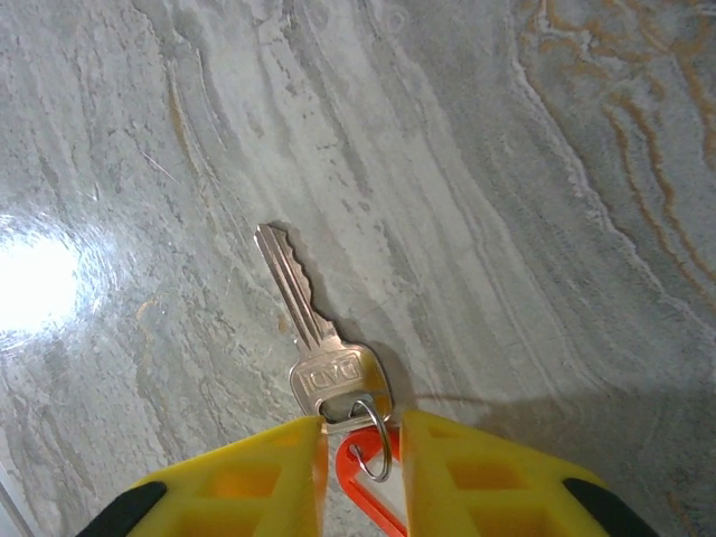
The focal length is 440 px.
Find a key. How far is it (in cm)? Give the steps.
Location: (333, 371)
Opposite edges: (260, 225), (362, 428)
Size in the image = sqrt((362 - 260)**2 + (428 - 225)**2) = 227 px
True size ~ 5.3 cm
Distance from the camera = focal length * true size / size in the image = 440 * 5.3 / 227 = 10.3 cm
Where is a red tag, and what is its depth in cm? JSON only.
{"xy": [382, 500], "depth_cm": 10.5}
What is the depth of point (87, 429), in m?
0.15
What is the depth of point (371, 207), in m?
0.09
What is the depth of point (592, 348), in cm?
7.9
